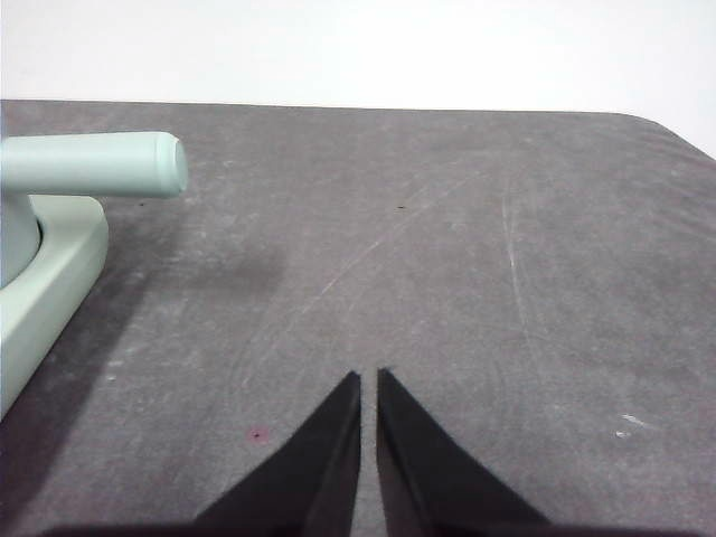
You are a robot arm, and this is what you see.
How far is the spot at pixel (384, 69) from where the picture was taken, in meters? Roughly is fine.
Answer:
~0.66 m.
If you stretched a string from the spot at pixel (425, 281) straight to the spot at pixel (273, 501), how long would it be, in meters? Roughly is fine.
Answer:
~0.29 m.
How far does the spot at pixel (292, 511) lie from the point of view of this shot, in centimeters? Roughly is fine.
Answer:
~7 cm.
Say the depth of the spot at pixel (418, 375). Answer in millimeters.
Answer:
~283 mm.
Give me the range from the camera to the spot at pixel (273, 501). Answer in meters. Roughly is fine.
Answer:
~0.07 m.
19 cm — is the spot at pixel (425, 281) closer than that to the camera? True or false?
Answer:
False.
